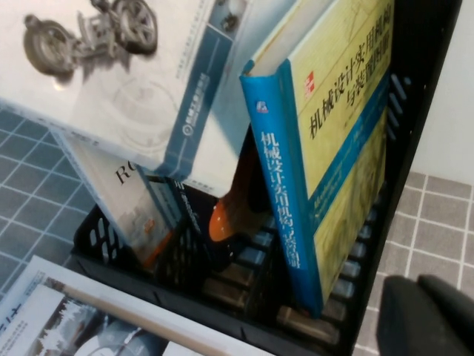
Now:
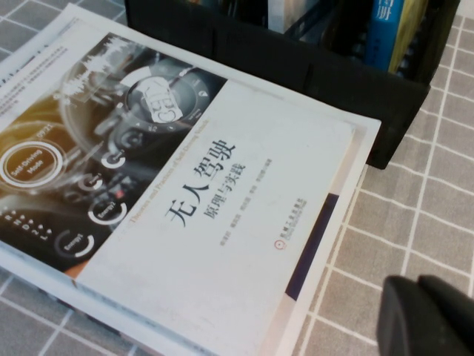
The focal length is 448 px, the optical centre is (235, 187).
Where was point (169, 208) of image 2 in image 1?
out of view
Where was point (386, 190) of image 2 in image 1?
out of view
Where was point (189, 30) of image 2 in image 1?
[134, 288]
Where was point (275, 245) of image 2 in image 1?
out of view
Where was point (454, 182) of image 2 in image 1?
out of view
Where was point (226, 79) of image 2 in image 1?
[167, 341]
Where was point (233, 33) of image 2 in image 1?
[169, 298]
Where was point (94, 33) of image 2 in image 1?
[51, 299]
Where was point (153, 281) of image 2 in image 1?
out of view
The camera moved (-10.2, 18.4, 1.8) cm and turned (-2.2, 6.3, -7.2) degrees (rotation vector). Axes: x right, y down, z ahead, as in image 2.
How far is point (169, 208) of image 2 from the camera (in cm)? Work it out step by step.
In image 1: out of view, so can't triangulate
Depth ≈ 27.6 cm
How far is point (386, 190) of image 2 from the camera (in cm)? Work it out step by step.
In image 1: out of view, so can't triangulate
Depth ≈ 37.0 cm
